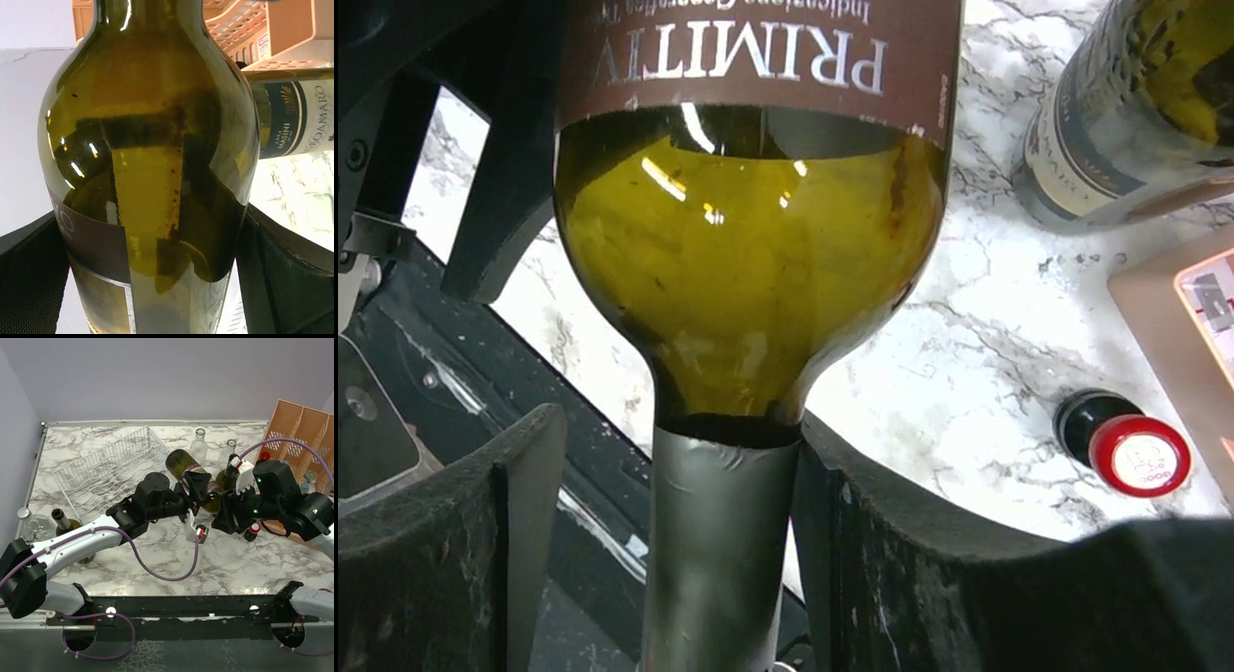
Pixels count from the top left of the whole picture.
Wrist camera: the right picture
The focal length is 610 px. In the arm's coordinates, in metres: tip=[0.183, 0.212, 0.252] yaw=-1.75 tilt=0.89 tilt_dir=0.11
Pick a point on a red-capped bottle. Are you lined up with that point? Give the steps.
Red-capped bottle: at (1138, 451)
Going straight down, the gripper lands at: (818, 356)
Gap right in the image ≈ 0.146 m
Gap up in the image ≈ -0.034 m
Image right, in the arm's axes = (cos(yaw), sin(yaw)) = (cos(-1.75), sin(-1.75)) = (-0.178, -0.984)
Image up, in the arm's axes = (-sin(yaw), cos(yaw)) = (0.984, -0.178)
Move = gap right × image right + gap up × image up = 0.146 × (-0.178, -0.984) + (-0.034) × (0.984, -0.178) = (-0.059, -0.138) m
Target = tip + move = (0.183, 0.212) + (-0.059, -0.138) = (0.124, 0.074) m
Distance to move = √((-0.059)² + (-0.138)²) = 0.150 m
Lined up (within 0.02 m)? 0.150 ≥ 0.02, so no
